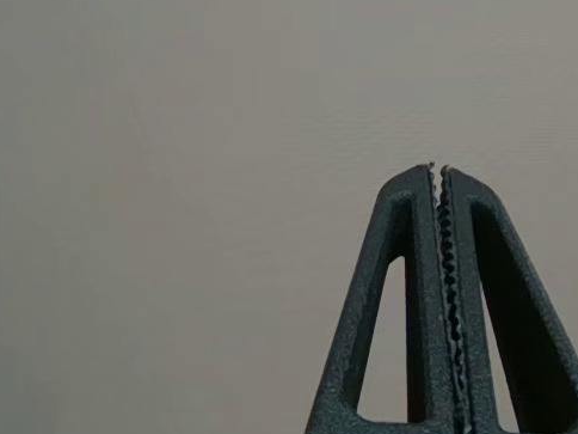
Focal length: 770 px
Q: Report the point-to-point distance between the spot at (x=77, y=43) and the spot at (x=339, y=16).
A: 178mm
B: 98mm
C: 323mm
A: A
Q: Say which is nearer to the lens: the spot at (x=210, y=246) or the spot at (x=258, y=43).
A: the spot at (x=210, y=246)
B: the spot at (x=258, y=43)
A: B
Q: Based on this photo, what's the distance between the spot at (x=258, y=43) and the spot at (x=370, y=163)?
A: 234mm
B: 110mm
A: B
